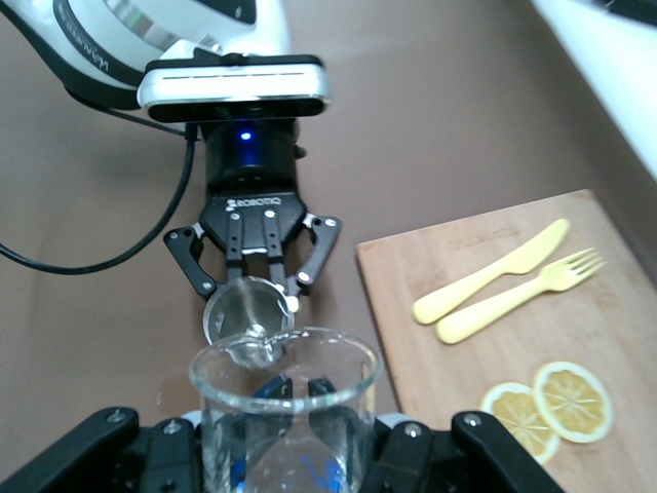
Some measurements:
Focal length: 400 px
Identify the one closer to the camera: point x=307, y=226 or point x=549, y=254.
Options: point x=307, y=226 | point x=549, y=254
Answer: point x=307, y=226
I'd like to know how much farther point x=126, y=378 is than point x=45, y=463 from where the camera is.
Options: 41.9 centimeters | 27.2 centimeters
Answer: 27.2 centimeters
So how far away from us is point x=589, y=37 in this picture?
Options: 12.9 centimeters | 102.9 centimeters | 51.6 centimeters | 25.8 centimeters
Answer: 51.6 centimeters
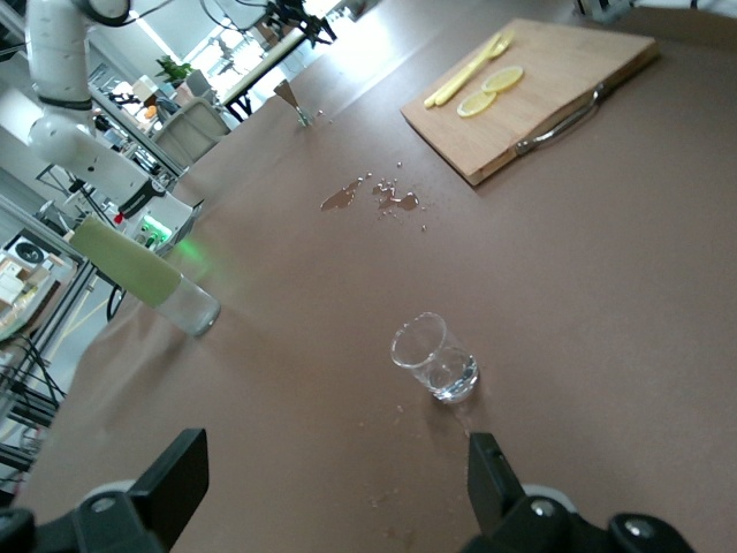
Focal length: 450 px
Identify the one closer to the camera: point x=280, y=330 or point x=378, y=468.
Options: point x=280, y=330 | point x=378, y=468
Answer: point x=378, y=468
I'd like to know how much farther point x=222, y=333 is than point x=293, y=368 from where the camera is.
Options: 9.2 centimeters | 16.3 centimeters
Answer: 16.3 centimeters
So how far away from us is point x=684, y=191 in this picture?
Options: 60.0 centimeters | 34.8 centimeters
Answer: 34.8 centimeters
